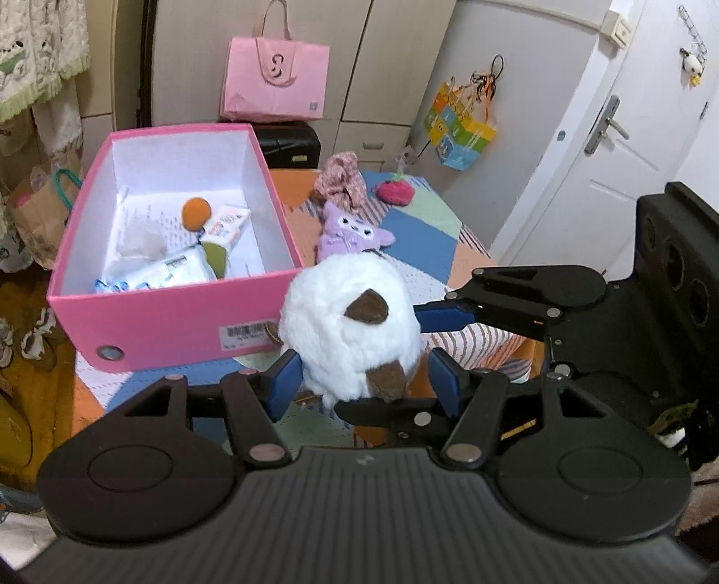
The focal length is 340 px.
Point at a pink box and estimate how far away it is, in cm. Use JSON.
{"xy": [140, 169], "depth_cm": 37.1}
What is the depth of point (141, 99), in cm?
95.2
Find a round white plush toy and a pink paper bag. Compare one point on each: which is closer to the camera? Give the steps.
Round white plush toy: at (348, 317), depth ≈ 14.5 cm
Pink paper bag: at (275, 80), depth ≈ 86.1 cm
Compare the depths: 14.5 < 86.1
Answer: round white plush toy
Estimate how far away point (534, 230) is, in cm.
104.5
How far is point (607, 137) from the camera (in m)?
0.78
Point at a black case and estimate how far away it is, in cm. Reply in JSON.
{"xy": [290, 144], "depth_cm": 95.0}
